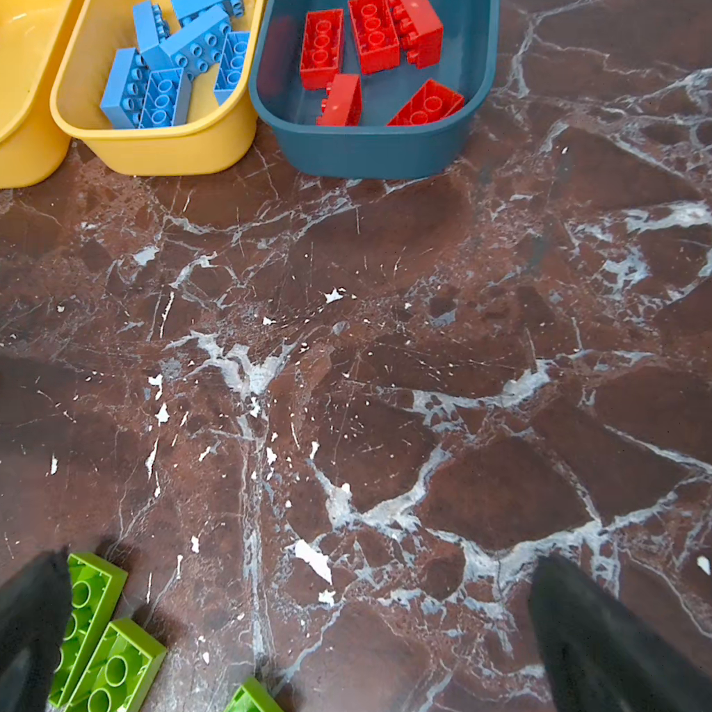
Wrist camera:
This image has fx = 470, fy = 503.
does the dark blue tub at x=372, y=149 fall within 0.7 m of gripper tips Yep.
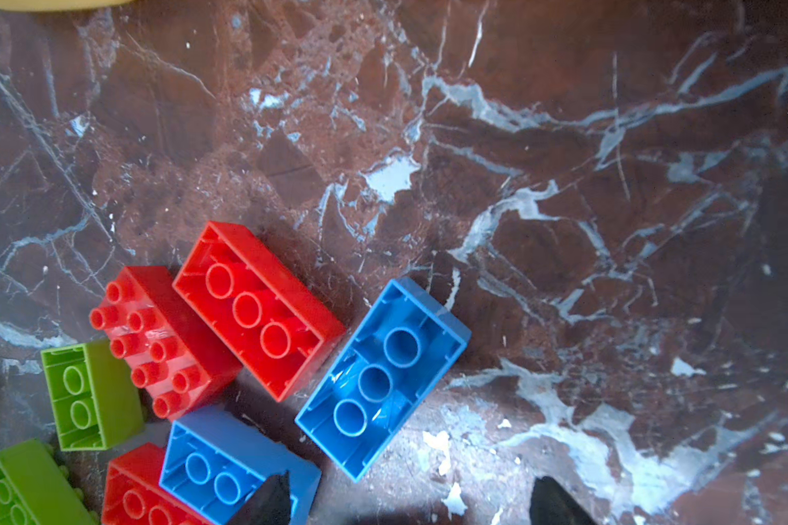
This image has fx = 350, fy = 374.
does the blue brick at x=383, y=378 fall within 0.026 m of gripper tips Nope.
